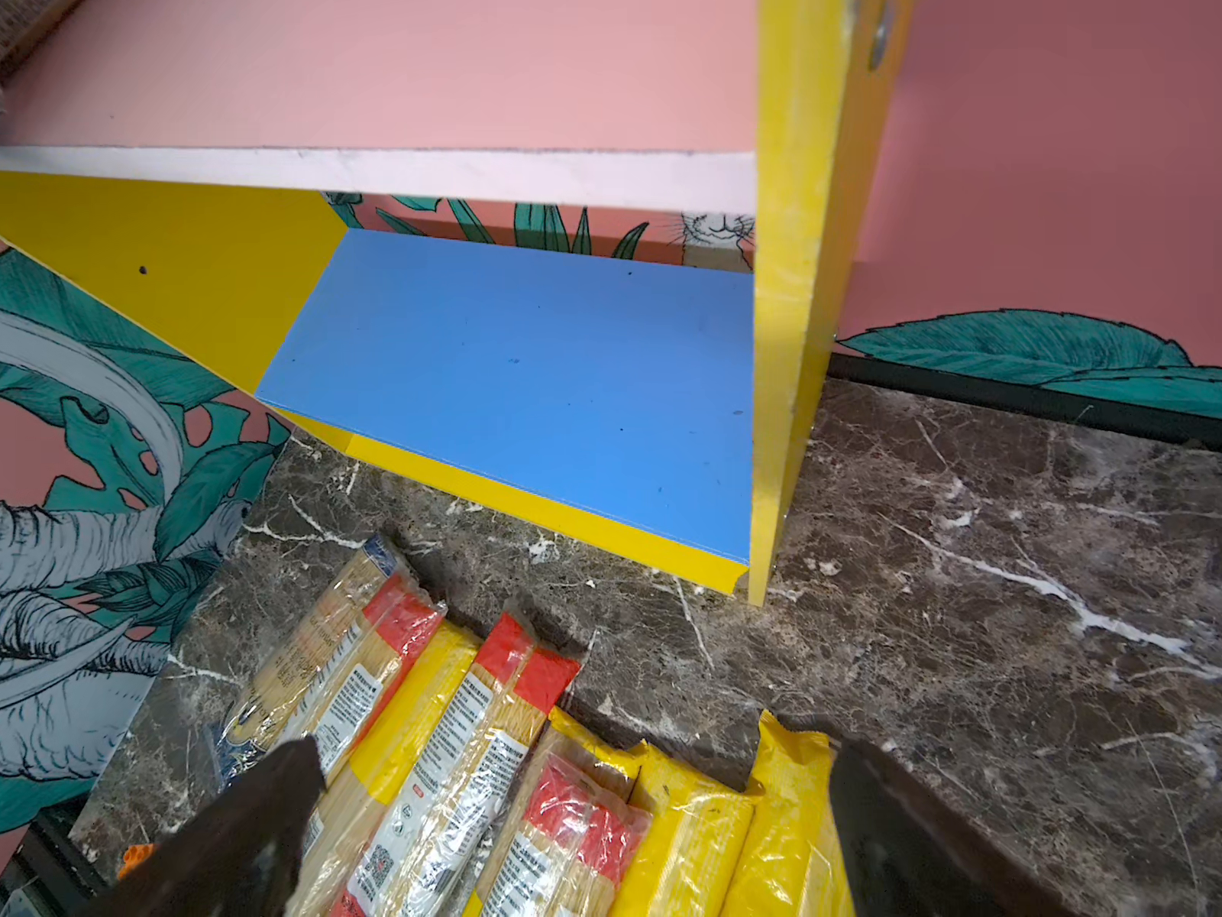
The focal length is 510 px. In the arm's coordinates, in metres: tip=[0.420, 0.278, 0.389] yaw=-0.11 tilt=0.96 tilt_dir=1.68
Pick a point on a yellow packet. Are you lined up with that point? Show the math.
Yellow packet: at (789, 876)
Spot straight below the gripper: (711, 750)
Error right in the picture ≈ 0.045 m
Error up in the picture ≈ -0.072 m
Picture right, in the arm's axes = (cos(yaw), sin(yaw)) = (cos(-0.11), sin(-0.11)) = (0.994, -0.110)
Picture up, in the arm's axes = (-sin(yaw), cos(yaw)) = (0.110, 0.994)
Move = error right * picture right + error up * picture up = 0.045 * (0.994, -0.110) + (-0.072) * (0.110, 0.994) = (0.037, -0.077) m
Target = tip + move = (0.420, 0.278) + (0.037, -0.077) = (0.457, 0.201) m
Distance to move = sqrt(0.037^2 + (-0.077)^2) = 0.085 m
Lined up (within 0.02 m)? 0.085 >= 0.02, so no
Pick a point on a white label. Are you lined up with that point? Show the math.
White label: at (357, 698)
Spot straight below the gripper: (711, 750)
Error right in the picture ≈ -0.308 m
Error up in the picture ≈ 0.036 m
Picture right, in the arm's axes = (cos(yaw), sin(yaw)) = (cos(-0.11), sin(-0.11)) = (0.994, -0.110)
Picture up, in the arm's axes = (-sin(yaw), cos(yaw)) = (0.110, 0.994)
Move = error right * picture right + error up * picture up = -0.308 * (0.994, -0.110) + 0.036 * (0.110, 0.994) = (-0.302, 0.070) m
Target = tip + move = (0.420, 0.278) + (-0.302, 0.070) = (0.118, 0.348) m
Distance to move = sqrt((-0.302)^2 + 0.070^2) = 0.310 m
Lined up (within 0.02 m)? 0.310 >= 0.02, so no
